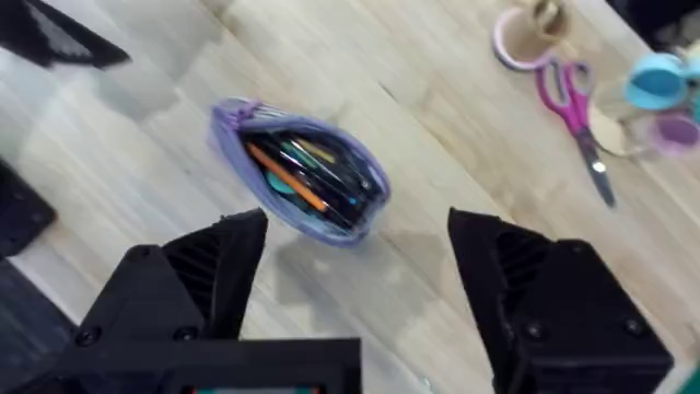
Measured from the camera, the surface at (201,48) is forty-eight centimetres away.
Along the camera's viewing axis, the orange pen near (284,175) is forty-four centimetres out.
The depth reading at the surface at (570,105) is fifty-two centimetres.
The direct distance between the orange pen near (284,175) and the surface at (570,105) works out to thirty-eight centimetres.
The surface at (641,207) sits fifty-three centimetres from the camera.
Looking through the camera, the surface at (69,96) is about forty-six centimetres away.
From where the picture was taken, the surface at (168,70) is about forty-eight centimetres away.
